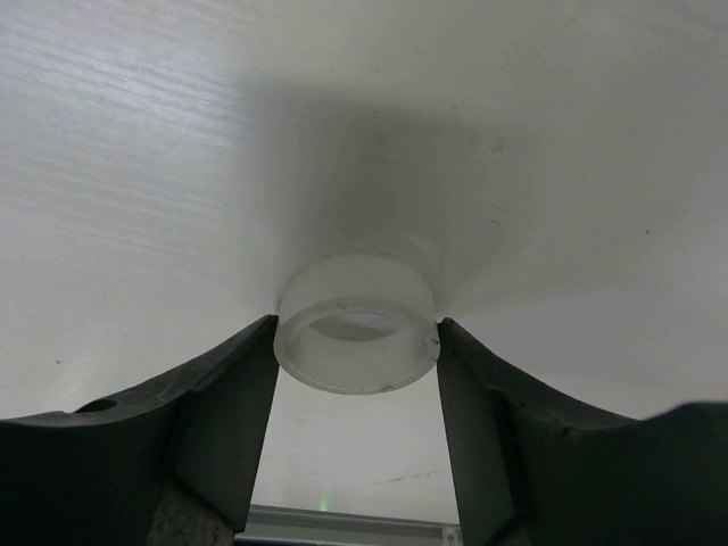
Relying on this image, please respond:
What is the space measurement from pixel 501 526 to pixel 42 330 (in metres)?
0.162

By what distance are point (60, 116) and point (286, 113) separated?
0.170 feet

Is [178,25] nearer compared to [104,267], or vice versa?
[178,25]

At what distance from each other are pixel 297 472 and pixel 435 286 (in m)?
0.160

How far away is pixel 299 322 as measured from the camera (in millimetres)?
130

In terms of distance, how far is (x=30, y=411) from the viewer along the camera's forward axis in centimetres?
19.5

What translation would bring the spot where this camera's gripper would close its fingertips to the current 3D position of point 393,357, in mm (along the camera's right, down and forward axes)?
(12, 11, 5)

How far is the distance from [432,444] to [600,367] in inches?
3.49

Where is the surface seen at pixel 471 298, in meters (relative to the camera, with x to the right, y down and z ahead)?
(0.032, 0.009, 0.145)

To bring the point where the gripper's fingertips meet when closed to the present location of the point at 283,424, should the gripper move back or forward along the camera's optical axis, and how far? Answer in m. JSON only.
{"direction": "forward", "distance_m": 0.055}

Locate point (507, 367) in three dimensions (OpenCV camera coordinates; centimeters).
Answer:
(3.0, 2.2, 9.9)

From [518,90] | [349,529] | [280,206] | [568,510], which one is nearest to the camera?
[568,510]

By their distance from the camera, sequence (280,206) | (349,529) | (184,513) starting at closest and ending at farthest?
(184,513) < (280,206) < (349,529)

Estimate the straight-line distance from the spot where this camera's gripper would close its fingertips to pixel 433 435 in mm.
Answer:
93

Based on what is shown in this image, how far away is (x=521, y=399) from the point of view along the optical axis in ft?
0.261

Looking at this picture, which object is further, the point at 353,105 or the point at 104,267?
the point at 104,267

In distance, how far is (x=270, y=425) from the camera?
0.205 meters

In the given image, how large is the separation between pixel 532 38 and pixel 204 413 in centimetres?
9.9

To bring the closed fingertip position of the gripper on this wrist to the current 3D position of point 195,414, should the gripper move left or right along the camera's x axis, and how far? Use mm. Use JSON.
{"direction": "left", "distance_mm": 27}

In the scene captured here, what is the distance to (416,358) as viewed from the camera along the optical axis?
147 mm

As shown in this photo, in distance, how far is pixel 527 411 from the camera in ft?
0.234

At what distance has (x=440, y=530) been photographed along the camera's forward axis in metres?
0.355

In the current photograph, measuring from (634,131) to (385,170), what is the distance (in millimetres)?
60

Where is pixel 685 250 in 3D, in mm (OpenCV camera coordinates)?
(93, -6, 131)

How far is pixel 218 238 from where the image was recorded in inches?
4.99

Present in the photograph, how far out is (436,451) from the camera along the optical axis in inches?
8.84

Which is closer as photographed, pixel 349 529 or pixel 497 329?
pixel 497 329
